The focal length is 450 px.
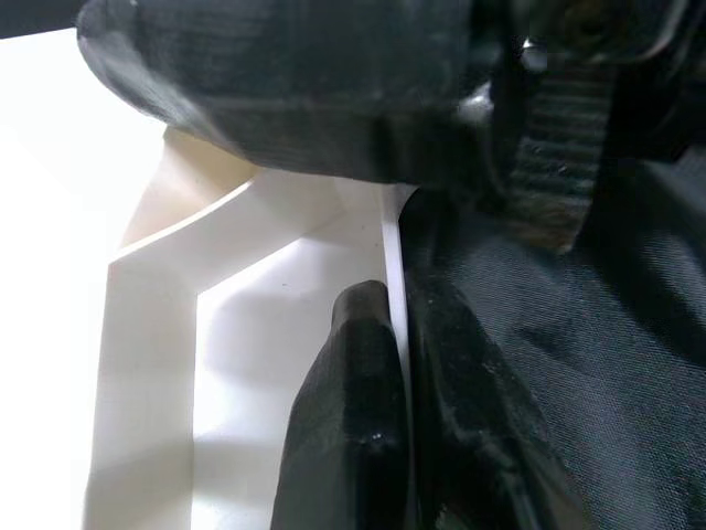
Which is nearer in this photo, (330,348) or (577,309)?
(330,348)

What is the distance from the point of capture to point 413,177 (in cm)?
6.8

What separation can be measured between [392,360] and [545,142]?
0.039 metres

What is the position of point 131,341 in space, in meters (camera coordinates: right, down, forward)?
(-0.056, 0.019, 0.108)

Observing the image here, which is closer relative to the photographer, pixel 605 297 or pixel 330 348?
pixel 330 348

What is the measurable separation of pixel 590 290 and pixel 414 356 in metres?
0.071

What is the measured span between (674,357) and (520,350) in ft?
0.119

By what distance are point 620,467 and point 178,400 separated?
0.114 meters

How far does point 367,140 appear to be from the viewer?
6.0cm

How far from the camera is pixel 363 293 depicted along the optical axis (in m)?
0.080

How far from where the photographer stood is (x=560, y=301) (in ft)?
0.388

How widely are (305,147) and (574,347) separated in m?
0.089

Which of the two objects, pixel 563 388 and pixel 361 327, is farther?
pixel 563 388

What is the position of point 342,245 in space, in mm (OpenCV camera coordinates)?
(-5, -6, 136)

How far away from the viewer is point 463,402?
5.9 cm

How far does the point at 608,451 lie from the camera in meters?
0.104

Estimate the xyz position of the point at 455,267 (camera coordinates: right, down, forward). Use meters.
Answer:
(0.027, 0.001, 0.124)

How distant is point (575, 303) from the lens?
0.118m

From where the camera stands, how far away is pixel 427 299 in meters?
0.076

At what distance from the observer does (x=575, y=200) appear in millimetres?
65

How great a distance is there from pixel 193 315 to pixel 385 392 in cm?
9.7
